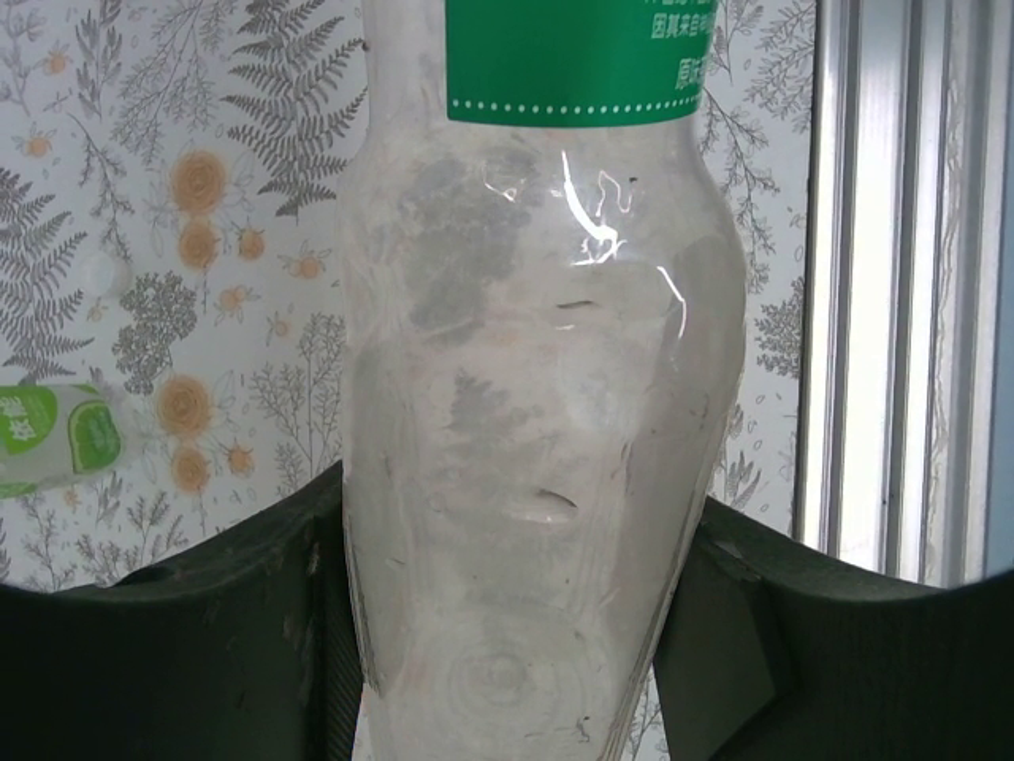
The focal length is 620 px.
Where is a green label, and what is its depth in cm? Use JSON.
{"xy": [529, 62], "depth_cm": 5.9}
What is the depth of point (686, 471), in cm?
7.9
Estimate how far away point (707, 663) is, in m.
0.087
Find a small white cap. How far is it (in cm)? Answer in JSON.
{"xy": [106, 276], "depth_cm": 41.9}
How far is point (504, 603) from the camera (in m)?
0.085
